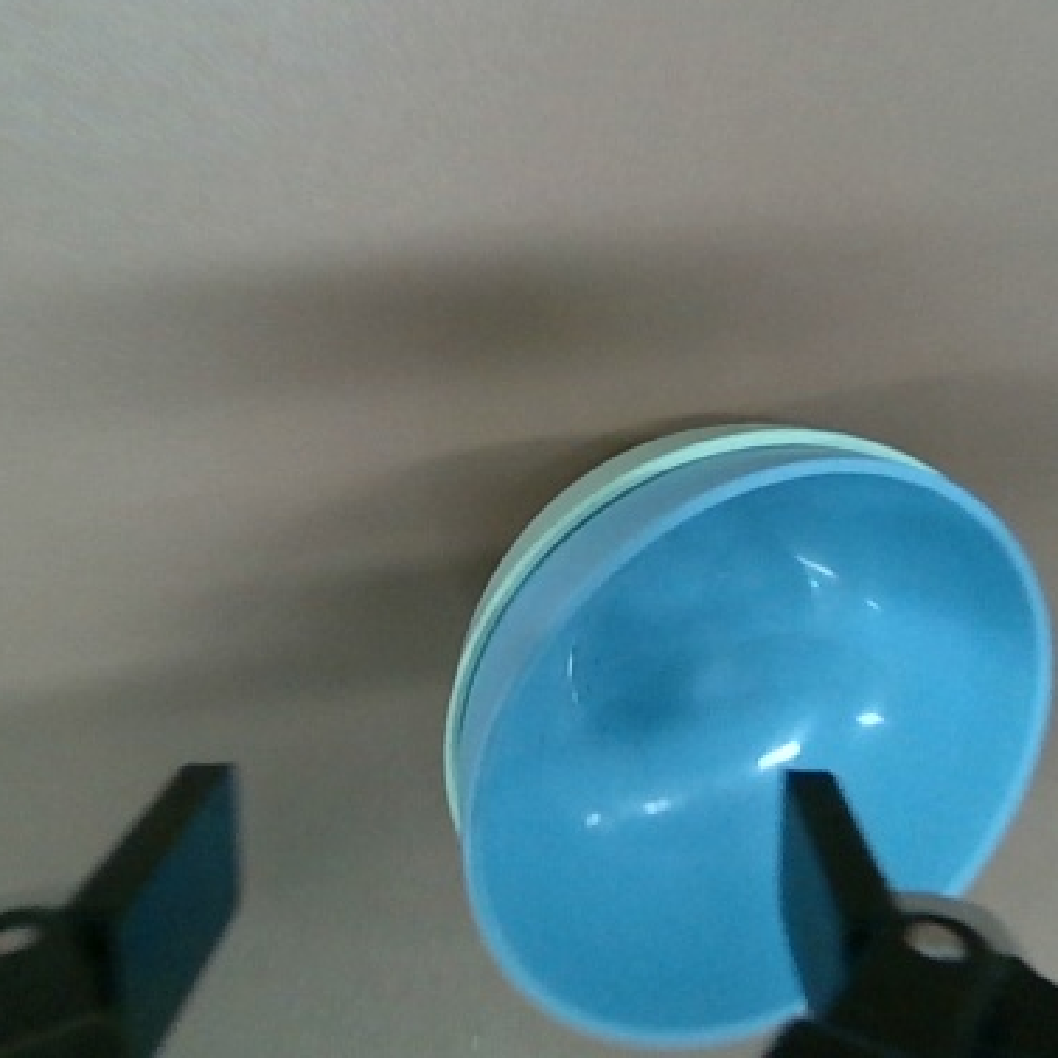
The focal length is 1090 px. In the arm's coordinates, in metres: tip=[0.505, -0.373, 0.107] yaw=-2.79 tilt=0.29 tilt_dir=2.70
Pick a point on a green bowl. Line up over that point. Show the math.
Green bowl: pixel (514, 593)
Where the gripper would land: (443, 515)
Offset right in the image: about 0.012 m
Offset up in the image: about -0.002 m
Image right, in the arm's axes = (cos(yaw), sin(yaw)) = (cos(-2.79), sin(-2.79)) = (-0.939, -0.344)
Image up, in the arm's axes = (-sin(yaw), cos(yaw)) = (0.344, -0.939)
Move = offset right * image right + offset up * image up = 0.012 * (-0.939, -0.344) + (-0.002) * (0.344, -0.939) = (-0.012, -0.002) m
Goal = tip + move = (0.505, -0.373) + (-0.012, -0.002) = (0.493, -0.375) m
Distance to move = sqrt((-0.012)^2 + (-0.002)^2) = 0.012 m
Lined up before moving (within 0.02 m)? 0.012 < 0.02, so yes
